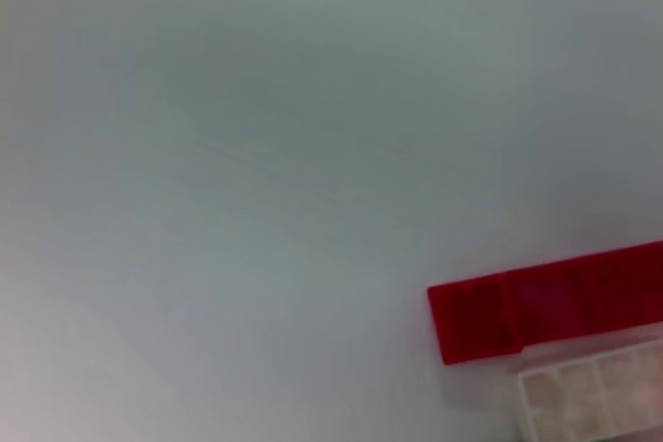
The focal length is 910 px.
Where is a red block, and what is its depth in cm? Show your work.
Location: (553, 300)
Endpoints: (547, 262), (563, 341)
Apparent size = sqrt((563 - 547)^2 + (341 - 262)^2) = 81 px
True size: about 1.6 cm
Depth = focal length * true size / apparent size = 910 * 1.6 / 81 = 18.0 cm
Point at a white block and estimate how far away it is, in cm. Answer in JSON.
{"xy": [600, 397], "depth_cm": 18.3}
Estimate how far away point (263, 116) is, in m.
0.200
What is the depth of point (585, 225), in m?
0.196
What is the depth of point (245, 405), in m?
0.188
